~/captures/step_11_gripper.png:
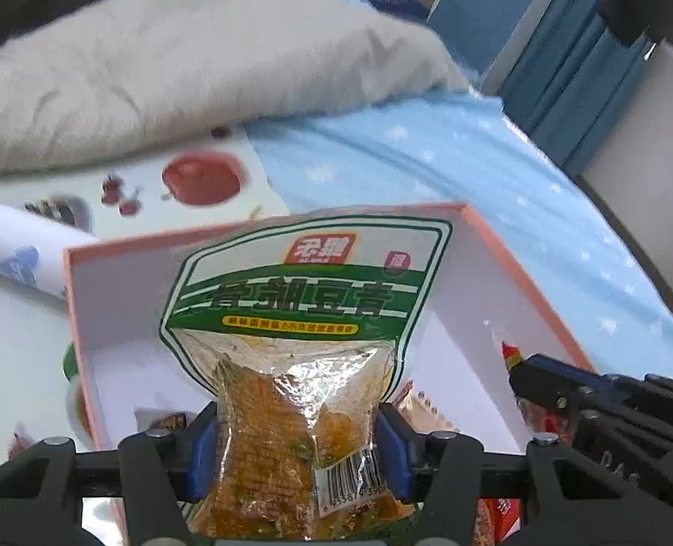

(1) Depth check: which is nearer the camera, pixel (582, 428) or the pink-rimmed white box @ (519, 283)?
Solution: Pixel (582, 428) is the nearer one.
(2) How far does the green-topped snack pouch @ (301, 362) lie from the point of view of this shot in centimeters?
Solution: Somewhere near 15.2 cm.
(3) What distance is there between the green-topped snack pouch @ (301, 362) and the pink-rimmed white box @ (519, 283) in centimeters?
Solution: Approximately 27.3 cm.
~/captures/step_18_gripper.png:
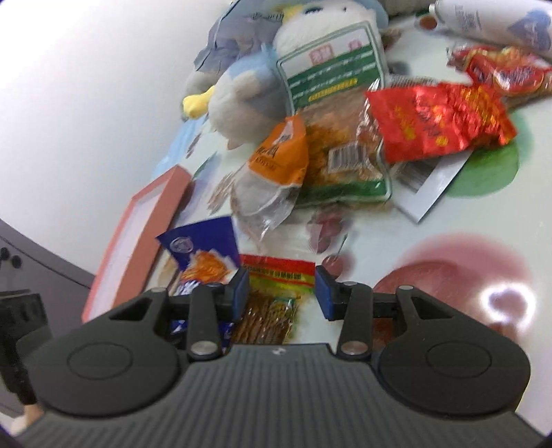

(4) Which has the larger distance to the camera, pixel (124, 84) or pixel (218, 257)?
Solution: Pixel (124, 84) lies farther out.
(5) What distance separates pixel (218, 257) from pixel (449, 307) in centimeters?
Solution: I'd say 16.5 cm.
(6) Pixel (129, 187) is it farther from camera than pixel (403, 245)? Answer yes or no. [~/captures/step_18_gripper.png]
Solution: yes
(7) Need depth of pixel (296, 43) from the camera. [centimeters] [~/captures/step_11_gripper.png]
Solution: Roughly 55.5 cm.
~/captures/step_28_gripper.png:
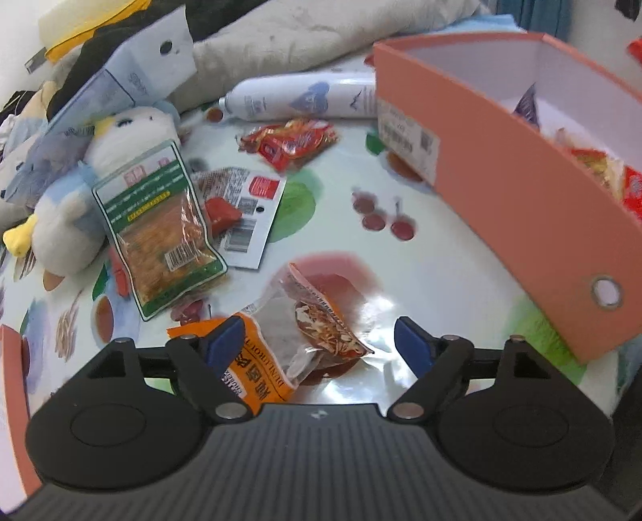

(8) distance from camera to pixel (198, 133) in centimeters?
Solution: The camera is 37.7 cm from pixel (198, 133).
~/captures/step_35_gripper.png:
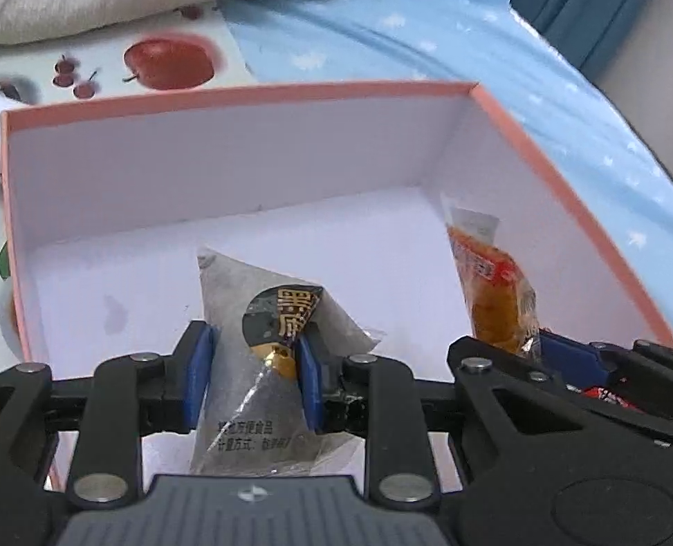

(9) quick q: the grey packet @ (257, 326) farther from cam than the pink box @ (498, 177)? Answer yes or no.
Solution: no
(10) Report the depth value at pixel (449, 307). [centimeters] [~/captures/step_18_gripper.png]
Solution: The depth is 6.8 cm.
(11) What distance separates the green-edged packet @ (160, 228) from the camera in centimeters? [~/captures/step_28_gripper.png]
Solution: Depth: 24.2 cm.
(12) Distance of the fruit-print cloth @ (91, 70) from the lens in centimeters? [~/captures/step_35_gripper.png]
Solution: It's 39.4 cm away.
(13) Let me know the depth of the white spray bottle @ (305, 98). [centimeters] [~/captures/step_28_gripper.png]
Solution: It's about 31.8 cm away.
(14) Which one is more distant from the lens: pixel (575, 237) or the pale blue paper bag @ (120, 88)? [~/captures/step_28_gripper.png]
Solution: The more distant is the pale blue paper bag @ (120, 88).
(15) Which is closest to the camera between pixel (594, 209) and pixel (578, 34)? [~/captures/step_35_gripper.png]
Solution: Going with pixel (594, 209).
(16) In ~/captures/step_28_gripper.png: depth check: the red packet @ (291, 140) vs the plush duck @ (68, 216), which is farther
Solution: The red packet sits farther back.
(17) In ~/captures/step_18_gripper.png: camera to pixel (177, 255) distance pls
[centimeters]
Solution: 23.3 cm.
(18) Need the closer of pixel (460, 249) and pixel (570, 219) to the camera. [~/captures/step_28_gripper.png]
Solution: Pixel (570, 219), by the look of it.
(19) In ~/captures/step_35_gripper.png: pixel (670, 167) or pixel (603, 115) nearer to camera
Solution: pixel (603, 115)
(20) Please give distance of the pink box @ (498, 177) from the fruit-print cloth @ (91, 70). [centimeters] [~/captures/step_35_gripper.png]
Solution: I'd say 35.6 cm.
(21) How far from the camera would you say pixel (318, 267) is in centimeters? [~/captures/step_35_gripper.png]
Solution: Looks like 37.0 cm.
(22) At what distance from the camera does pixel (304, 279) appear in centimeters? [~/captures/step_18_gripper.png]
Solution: I'd say 16.2 cm.
